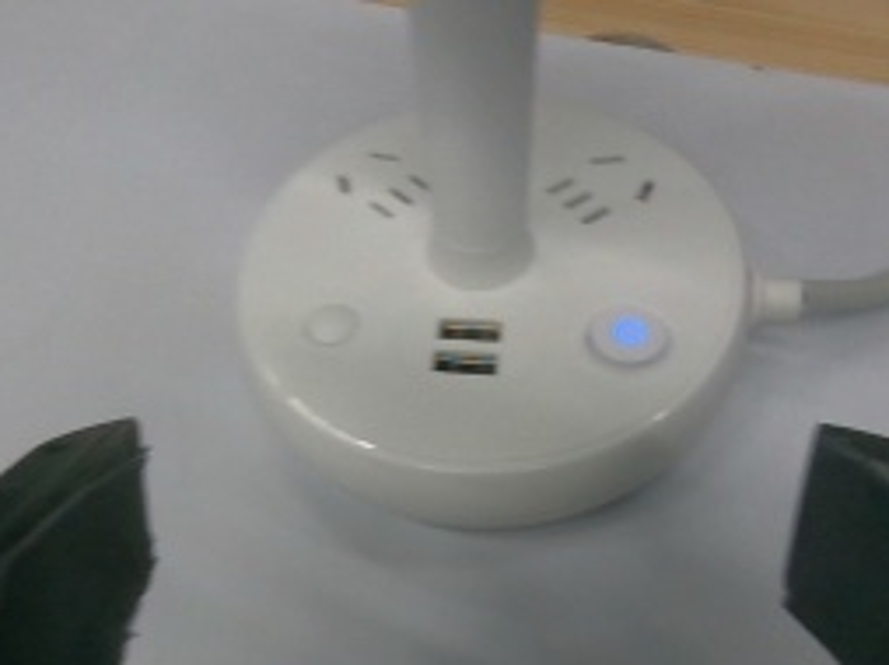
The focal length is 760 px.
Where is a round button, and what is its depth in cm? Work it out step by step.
Location: (624, 330)
Edge pixels: (589, 336), (666, 336)
Size in pixels = 666 - 589 = 77 px
Actual size ≈ 1.6 cm
Distance = focal length × actual size / size in pixels = 760 × 1.6 / 77 = 15.8 cm
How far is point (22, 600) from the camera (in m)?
0.066
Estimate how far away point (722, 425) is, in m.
0.178
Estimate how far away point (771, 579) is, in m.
0.158
